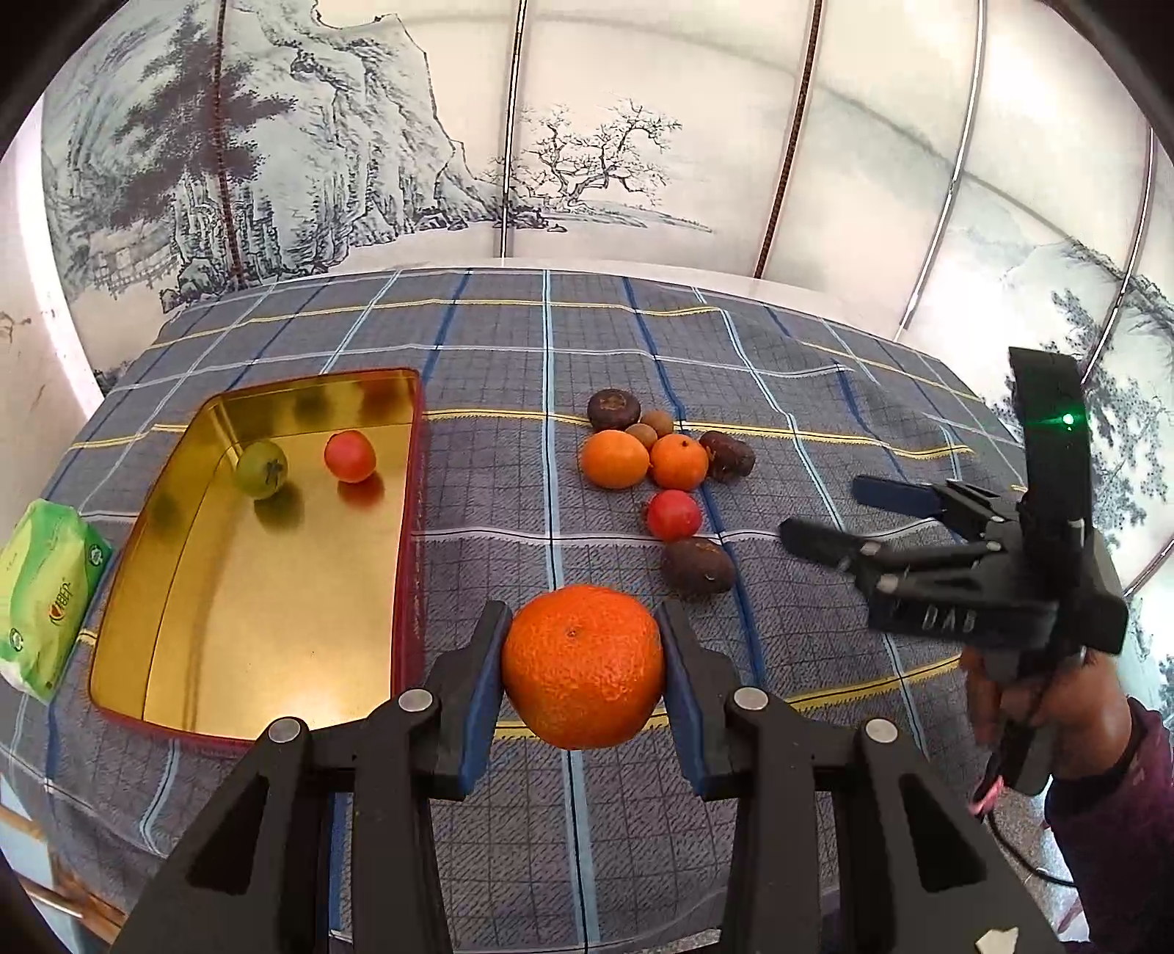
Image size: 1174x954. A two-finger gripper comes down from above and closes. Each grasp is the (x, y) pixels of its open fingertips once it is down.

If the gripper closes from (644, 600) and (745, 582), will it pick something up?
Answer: Yes

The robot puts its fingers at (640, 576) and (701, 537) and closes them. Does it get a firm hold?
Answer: No

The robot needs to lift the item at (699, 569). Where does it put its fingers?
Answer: [[641, 553], [740, 606]]

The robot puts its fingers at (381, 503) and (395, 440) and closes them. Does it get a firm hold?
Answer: No

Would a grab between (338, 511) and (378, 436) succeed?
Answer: Yes

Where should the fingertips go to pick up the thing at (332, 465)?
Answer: [[316, 484], [391, 456]]

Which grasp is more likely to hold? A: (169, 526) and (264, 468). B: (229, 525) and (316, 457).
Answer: B

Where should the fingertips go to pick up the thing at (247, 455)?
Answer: [[217, 517], [319, 455]]

